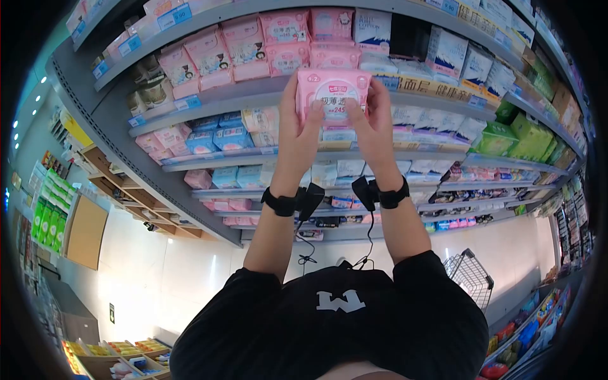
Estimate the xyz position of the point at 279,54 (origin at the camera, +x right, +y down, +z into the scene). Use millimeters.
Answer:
(-56, -303, 361)

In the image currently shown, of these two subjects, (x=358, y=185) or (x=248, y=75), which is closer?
(x=358, y=185)

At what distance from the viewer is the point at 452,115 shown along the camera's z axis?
1.404ft

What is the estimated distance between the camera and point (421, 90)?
359 millimetres

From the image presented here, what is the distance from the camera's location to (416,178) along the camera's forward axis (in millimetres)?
711

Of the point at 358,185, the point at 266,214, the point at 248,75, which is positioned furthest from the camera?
the point at 248,75

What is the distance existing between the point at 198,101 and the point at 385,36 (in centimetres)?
48.9

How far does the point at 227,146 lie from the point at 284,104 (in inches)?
13.56

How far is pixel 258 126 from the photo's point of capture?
495mm

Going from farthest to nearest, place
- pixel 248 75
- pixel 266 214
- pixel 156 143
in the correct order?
pixel 156 143, pixel 248 75, pixel 266 214

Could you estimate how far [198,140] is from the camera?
0.529 m

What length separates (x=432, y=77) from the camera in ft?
1.094

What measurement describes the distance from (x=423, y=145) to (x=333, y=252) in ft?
3.566

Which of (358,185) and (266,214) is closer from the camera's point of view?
(266,214)

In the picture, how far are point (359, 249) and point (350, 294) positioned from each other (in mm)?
1164

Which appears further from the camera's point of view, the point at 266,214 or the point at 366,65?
the point at 366,65

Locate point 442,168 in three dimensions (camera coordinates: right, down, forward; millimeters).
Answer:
(574, -82, 654)

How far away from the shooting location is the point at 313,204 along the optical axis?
0.338 m

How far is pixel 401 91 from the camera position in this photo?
37.1 centimetres

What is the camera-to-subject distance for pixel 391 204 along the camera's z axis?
31.6cm

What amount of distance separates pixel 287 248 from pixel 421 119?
506 millimetres

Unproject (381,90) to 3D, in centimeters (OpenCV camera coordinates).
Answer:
(11.7, -14.6, 24.7)

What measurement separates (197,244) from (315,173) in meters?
2.592
